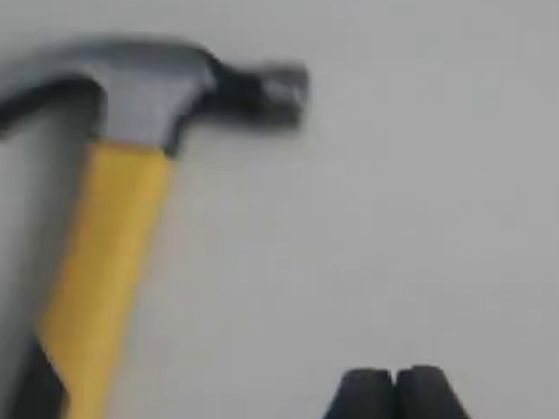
est. distance pixel 378,164 to the hammer at 93,281: 10.0 centimetres
camera range to the hammer at 93,281: 28.0 centimetres
distance from pixel 476,86 to pixel 161,91: 10.8 centimetres
estimated depth of pixel 378,164: 29.6 centimetres
pixel 247,18 distance from viewpoint: 31.6 centimetres
pixel 441,259 ↔ pixel 156,93 distance: 10.9 centimetres
Euclidean pixel 247,18–pixel 145,267: 9.7 centimetres
